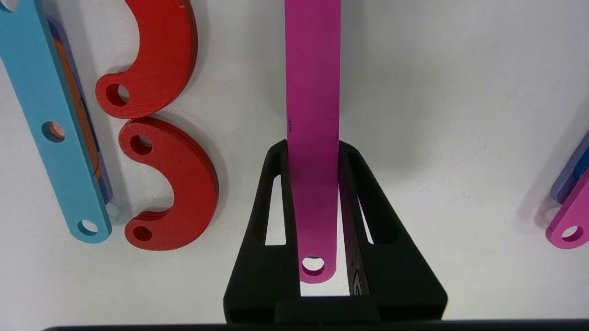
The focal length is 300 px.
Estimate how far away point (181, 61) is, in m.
0.117
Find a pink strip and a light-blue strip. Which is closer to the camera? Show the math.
Pink strip: pixel (313, 138), depth ≈ 11.0 cm
Light-blue strip: pixel (60, 138), depth ≈ 13.1 cm
Depths: 11.0 < 13.1
Answer: pink strip
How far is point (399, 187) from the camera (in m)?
0.147
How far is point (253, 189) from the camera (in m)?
0.149
